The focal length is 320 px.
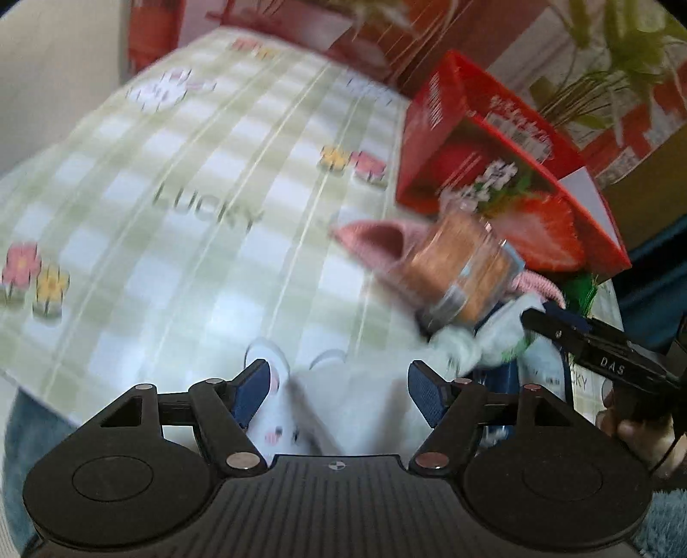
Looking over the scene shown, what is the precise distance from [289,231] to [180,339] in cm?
11.5

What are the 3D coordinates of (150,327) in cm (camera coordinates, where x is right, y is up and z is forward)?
(-11.3, -2.4, 17.2)

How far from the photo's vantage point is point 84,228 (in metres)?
0.175

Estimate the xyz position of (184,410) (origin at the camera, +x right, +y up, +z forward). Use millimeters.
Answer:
(-45, -37, 84)

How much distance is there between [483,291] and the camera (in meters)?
0.235

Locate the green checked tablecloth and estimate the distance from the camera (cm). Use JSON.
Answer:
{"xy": [193, 193], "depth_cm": 22.5}

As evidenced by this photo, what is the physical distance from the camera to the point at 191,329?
0.183m

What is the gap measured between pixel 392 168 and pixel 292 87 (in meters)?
0.164

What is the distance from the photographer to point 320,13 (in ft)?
1.359

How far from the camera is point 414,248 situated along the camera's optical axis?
24.0 cm

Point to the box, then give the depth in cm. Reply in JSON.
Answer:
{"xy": [507, 189], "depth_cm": 25.5}

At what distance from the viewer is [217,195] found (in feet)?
0.764

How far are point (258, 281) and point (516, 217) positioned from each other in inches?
9.75

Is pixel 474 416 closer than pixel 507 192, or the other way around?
pixel 474 416

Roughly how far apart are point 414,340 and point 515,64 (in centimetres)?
54.5

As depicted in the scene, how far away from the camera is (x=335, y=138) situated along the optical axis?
0.320 meters

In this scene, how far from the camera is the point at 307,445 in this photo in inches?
6.97

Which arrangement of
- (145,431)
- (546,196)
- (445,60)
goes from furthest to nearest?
(445,60)
(546,196)
(145,431)

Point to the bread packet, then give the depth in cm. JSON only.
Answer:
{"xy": [460, 266], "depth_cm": 23.4}

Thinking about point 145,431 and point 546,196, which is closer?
point 145,431
